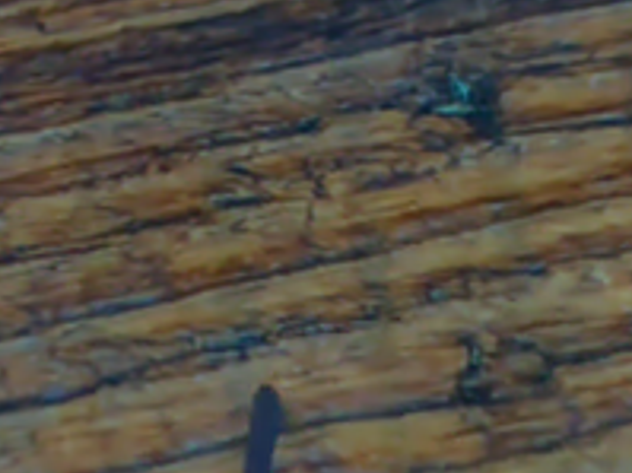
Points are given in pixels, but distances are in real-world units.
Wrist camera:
Say how far point x=500, y=344 is from point x=46, y=134. No need to be exact.
Answer:
14 centimeters
How far from the camera would you say point x=605, y=274 is? No need to be exact.
Answer:
40 centimeters
Find the distance between point x=277, y=80 and the camera. No need to be exact.
Answer:
41 centimeters
